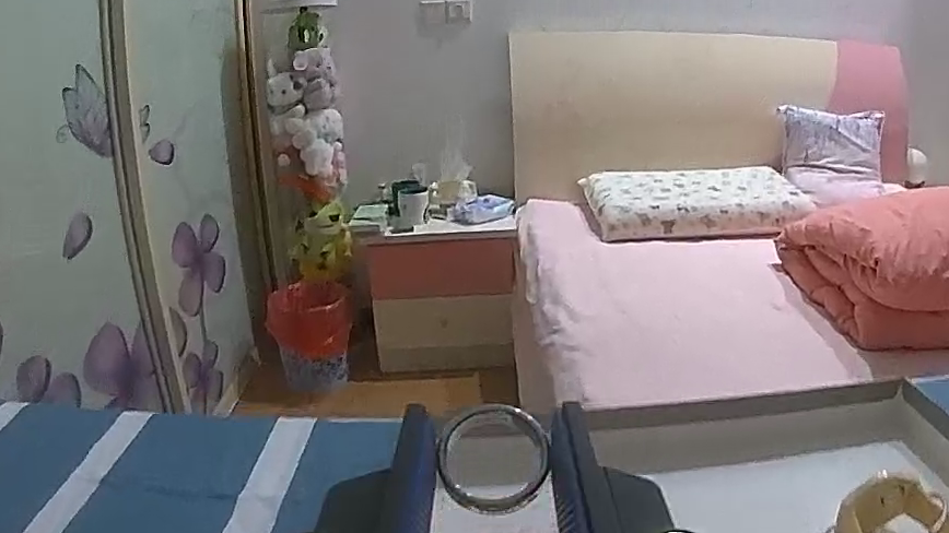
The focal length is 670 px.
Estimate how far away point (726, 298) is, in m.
1.423
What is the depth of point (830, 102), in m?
2.126
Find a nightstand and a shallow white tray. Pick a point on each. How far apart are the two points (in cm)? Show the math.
Nightstand: at (438, 281), depth ≈ 200.0 cm
Shallow white tray: at (754, 473), depth ≈ 36.0 cm
Difference across the image ≈ 32.6 cm
Depth difference = 200.0 - 36.0 = 164.0 cm
Distance = √(difference across the image² + depth difference²) = √(32.6² + 164.0²) = 167.2 cm
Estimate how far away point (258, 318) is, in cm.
219.3
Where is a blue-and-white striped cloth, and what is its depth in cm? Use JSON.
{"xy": [159, 528], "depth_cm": 32.5}
